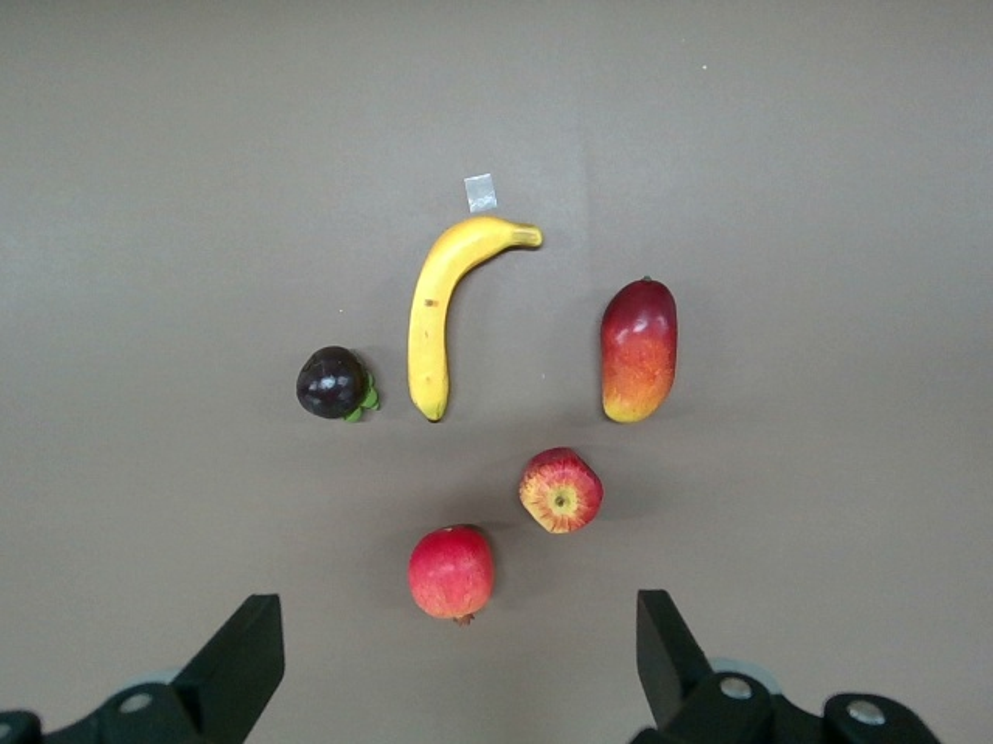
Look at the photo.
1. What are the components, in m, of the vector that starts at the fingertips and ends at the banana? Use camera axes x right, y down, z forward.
(-0.006, -0.181, 0.337)
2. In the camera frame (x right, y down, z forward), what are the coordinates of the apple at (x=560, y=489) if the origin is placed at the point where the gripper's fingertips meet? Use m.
(0.060, 0.030, 0.337)
